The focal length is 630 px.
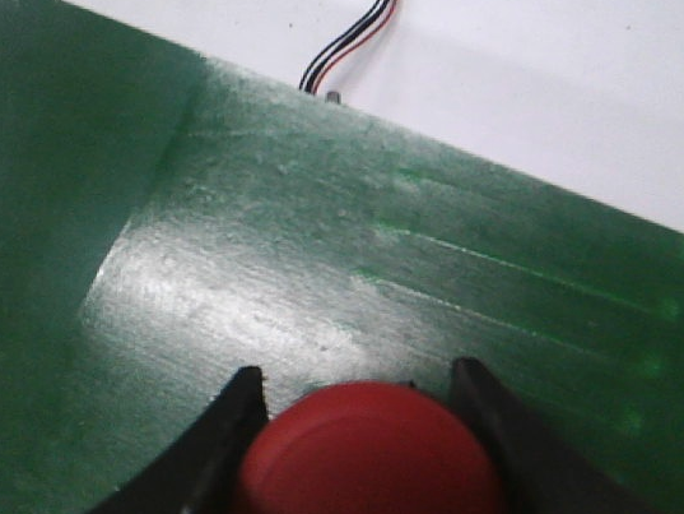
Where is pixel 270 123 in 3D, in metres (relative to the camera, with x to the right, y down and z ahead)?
(-0.020, -0.038, 0.178)

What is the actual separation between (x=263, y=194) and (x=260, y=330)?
38 mm

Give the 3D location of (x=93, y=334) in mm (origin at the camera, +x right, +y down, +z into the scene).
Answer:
(-66, 20, 169)

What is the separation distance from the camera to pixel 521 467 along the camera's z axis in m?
0.081

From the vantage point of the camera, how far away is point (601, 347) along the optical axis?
6.21 inches

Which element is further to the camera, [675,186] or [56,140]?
[675,186]

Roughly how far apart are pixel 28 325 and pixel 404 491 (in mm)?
127

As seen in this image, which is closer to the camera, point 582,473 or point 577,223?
point 582,473

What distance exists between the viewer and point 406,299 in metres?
0.164

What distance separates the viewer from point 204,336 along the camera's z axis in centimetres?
16.6

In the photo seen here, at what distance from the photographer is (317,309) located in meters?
0.165

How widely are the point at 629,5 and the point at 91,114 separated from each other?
0.215 metres

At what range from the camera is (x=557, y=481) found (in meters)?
0.077

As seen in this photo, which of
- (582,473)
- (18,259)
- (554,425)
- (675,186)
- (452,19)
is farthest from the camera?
(452,19)

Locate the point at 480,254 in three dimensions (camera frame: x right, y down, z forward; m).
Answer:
(0.037, -0.001, 0.165)

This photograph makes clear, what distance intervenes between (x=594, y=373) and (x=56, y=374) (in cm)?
13.8

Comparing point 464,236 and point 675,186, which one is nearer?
point 464,236

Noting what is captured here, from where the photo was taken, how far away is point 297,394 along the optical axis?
0.529 feet

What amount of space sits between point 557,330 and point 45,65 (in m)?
0.165

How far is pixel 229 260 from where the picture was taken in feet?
0.559

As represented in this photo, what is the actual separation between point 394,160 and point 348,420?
0.098 meters

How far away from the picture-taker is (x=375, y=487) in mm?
84

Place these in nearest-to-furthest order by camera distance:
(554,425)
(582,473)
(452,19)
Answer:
(582,473) → (554,425) → (452,19)
